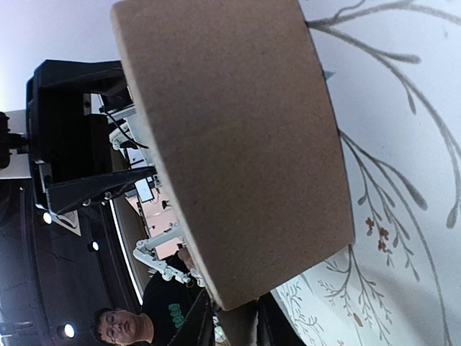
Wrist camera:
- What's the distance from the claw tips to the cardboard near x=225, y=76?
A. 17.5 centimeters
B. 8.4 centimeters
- B
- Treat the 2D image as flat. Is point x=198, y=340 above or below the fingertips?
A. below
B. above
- A
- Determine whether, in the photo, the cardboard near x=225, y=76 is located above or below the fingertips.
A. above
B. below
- A
